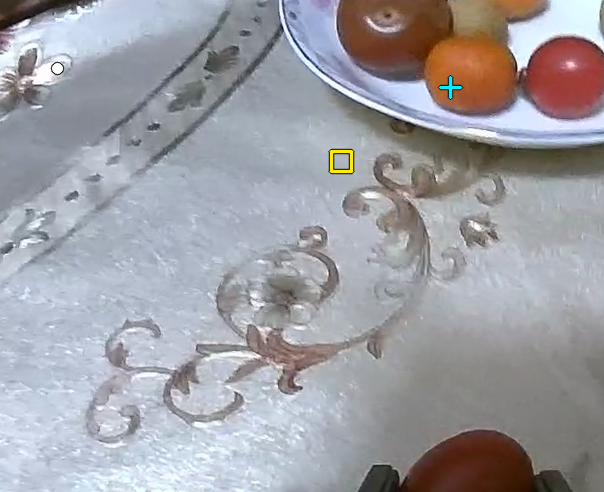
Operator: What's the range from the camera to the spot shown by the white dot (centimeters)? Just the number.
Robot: 29.2
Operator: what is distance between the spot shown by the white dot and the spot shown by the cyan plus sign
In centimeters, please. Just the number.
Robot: 18.2
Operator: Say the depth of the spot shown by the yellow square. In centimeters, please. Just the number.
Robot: 23.7
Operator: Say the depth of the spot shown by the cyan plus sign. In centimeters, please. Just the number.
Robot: 21.9
